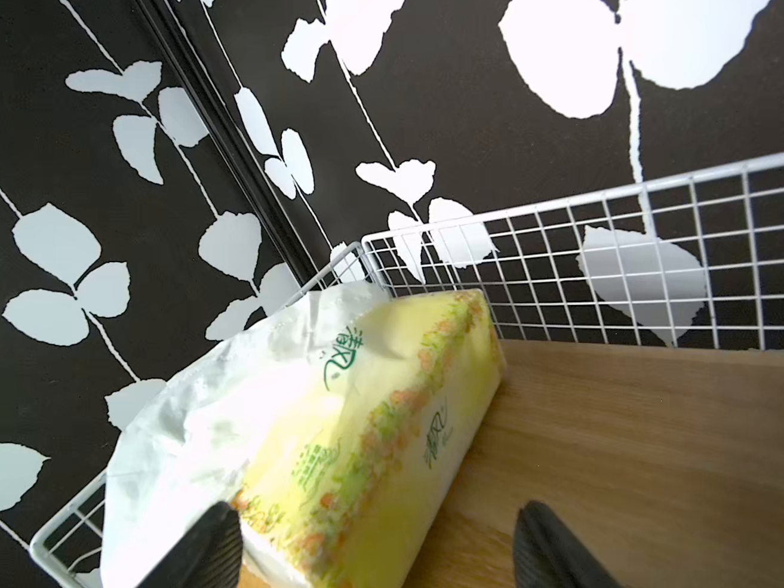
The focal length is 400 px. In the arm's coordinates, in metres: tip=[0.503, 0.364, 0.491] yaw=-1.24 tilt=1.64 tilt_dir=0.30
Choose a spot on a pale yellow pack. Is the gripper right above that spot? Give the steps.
Pale yellow pack: pixel (362, 416)
Going straight down, the gripper lands: below the picture
Error right in the picture ≈ -0.005 m
Error up in the picture ≈ 0.039 m
Picture right, in the arm's axes = (cos(yaw), sin(yaw)) = (cos(-1.24), sin(-1.24)) = (0.325, -0.946)
Picture up, in the arm's axes = (-sin(yaw), cos(yaw)) = (0.946, 0.325)
Move = error right × picture right + error up × picture up = -0.005 × (0.325, -0.946) + 0.039 × (0.946, 0.325) = (0.035, 0.017) m
Goal = tip + move = (0.503, 0.364) + (0.035, 0.017) = (0.538, 0.381) m
Length of the move = √(0.035² + 0.017²) = 0.039 m
Lined up (within 0.02 m)? 0.039 ≥ 0.02, so no
